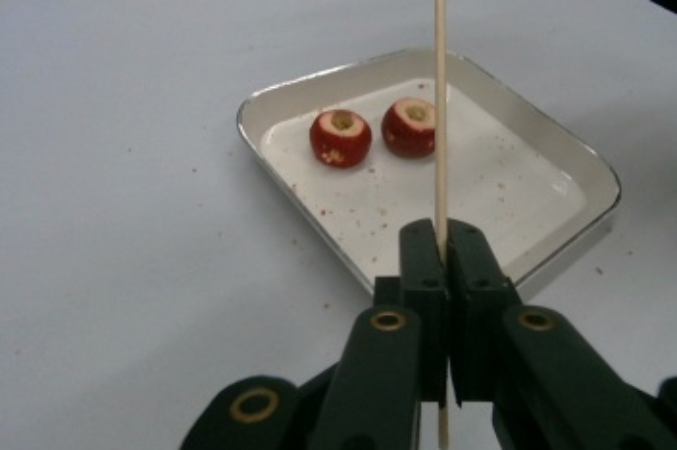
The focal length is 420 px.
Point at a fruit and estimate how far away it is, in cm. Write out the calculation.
Position in the image: (339, 129)
Edges: (310, 139), (370, 139)
Size in pixels = 370 - 310 = 60 px
Actual size ≈ 2.8 cm
Distance from the camera = focal length × actual size / size in pixels = 420 × 2.8 / 60 = 19.6 cm
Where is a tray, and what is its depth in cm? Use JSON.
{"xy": [533, 187], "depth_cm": 21.9}
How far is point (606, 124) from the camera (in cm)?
27.6
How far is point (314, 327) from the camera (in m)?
0.15
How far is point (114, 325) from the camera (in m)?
0.14
